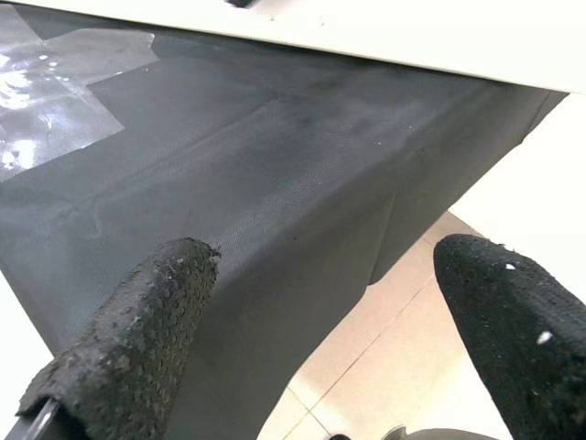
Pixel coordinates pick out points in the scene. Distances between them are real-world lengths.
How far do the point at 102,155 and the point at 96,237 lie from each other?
2.13 inches

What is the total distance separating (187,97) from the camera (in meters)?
0.225

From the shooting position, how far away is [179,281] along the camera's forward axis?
7.5cm

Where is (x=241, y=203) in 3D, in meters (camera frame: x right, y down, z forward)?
(-0.026, -0.008, 0.178)

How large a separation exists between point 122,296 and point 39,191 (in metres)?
0.144

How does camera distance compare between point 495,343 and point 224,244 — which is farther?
point 224,244

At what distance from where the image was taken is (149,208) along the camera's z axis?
0.172m

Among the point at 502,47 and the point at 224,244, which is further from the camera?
the point at 502,47

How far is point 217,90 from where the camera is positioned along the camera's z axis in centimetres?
23.1

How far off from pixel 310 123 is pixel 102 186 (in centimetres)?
11.7

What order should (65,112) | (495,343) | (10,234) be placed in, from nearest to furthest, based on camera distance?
(495,343), (10,234), (65,112)

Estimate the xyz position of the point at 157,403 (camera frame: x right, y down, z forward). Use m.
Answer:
(-0.024, 0.032, 0.065)

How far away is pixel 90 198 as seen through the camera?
0.173m

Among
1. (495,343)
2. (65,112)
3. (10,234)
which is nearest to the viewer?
(495,343)

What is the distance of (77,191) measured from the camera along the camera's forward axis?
176mm

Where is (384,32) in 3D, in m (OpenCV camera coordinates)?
(0.057, -0.121, 0.237)

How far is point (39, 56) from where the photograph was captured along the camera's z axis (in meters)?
0.244

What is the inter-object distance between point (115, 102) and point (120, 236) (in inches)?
4.00

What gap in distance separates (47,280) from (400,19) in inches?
9.65

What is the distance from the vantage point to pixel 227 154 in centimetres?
19.8

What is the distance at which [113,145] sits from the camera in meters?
0.197

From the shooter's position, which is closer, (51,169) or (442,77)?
(51,169)

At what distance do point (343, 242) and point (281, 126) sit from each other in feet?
0.249
